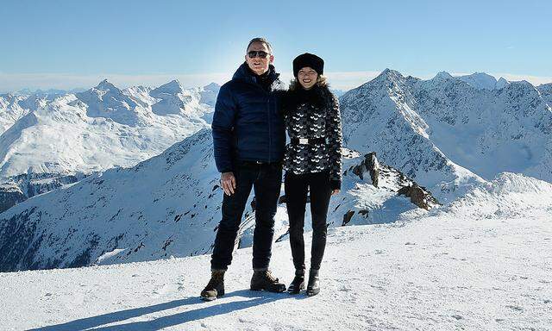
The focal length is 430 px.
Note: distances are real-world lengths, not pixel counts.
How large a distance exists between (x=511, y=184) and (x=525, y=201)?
14.6 feet

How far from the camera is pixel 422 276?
6090mm

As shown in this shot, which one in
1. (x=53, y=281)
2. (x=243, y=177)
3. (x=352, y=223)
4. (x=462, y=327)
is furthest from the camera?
(x=352, y=223)

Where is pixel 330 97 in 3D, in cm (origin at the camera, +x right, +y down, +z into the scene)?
(69, -85, 547)

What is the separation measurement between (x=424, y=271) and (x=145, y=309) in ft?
12.8

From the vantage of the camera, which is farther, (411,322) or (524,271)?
(524,271)

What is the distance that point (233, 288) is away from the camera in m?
5.93

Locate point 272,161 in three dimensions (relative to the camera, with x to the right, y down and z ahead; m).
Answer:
(-0.04, -0.05, 5.48)

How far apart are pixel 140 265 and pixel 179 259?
841 millimetres

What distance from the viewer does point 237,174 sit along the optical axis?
5488 mm

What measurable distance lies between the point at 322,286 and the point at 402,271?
1.37 meters

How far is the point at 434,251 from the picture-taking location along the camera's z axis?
310 inches

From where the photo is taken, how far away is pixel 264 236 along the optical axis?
5.75 m

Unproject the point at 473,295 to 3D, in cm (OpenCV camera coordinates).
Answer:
(237, 156, 521)

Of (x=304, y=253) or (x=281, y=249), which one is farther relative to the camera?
(x=281, y=249)

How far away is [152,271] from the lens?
23.9 feet

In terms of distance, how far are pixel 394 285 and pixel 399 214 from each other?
2332 cm

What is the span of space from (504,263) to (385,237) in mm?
3681

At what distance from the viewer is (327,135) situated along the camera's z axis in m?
5.59

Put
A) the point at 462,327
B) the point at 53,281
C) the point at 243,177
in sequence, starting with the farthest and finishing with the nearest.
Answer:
the point at 53,281 → the point at 243,177 → the point at 462,327

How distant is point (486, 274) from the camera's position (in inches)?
239

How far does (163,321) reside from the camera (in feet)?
15.0

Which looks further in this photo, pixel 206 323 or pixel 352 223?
pixel 352 223
